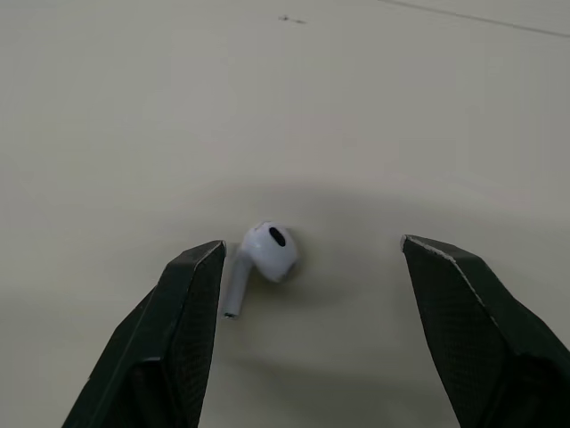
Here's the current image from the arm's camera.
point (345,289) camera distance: 10.8 centimetres
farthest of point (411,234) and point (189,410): point (411,234)
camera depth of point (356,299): 10.7 centimetres
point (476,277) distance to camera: 7.0 centimetres
